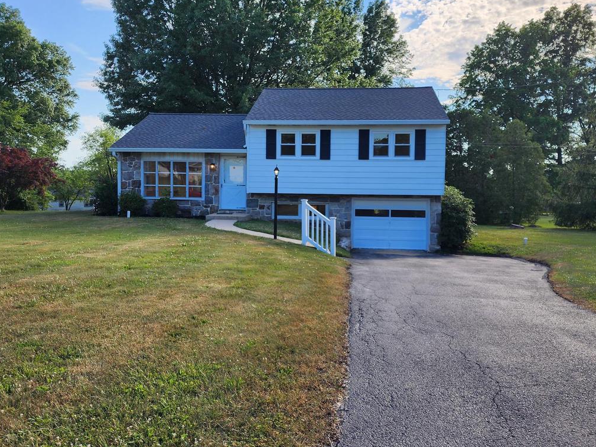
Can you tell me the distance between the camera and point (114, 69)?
27787mm

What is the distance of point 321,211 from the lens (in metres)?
16.7

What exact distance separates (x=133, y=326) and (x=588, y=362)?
5.24 m

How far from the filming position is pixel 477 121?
2858cm

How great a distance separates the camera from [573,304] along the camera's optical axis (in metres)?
6.86

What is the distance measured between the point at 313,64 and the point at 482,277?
71.4ft

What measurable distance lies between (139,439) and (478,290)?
7.18 meters

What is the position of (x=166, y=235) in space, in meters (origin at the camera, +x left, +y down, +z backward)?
(4.15, 0.37, -11.87)

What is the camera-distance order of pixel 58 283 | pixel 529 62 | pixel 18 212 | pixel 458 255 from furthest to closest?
pixel 529 62 > pixel 18 212 > pixel 458 255 > pixel 58 283

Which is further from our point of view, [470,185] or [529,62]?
[529,62]

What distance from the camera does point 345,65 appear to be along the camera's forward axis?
1182 inches

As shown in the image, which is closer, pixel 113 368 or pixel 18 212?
pixel 113 368

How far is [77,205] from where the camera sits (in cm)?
4382

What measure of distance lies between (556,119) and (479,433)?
39.2m

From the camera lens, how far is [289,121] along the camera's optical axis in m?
15.9

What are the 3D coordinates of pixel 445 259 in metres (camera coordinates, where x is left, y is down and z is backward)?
(-5.11, 1.22, -13.02)

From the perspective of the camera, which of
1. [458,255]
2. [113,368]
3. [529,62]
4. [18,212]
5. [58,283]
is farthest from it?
[529,62]

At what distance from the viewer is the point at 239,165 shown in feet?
59.2

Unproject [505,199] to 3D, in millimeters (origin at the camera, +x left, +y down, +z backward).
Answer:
(-14647, -1709, -26359)

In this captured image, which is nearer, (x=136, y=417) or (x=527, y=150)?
(x=136, y=417)

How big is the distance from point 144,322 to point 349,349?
2501 mm

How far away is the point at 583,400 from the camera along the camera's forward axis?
3463 mm

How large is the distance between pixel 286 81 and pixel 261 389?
26.4 meters
